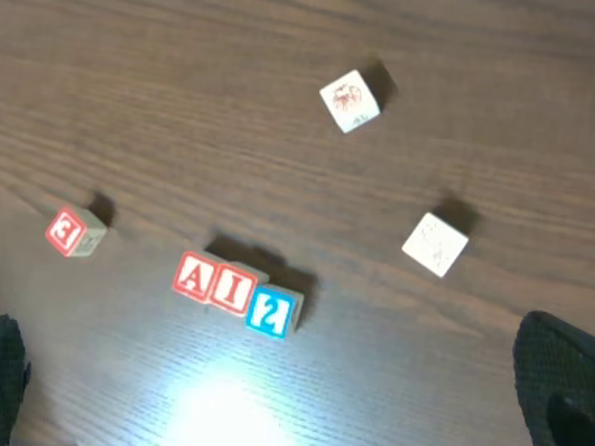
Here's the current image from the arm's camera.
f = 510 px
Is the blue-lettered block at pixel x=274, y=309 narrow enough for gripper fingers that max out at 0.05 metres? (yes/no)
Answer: yes
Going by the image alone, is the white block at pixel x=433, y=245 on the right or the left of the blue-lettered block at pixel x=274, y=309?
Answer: right
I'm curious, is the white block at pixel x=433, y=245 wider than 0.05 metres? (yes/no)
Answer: no
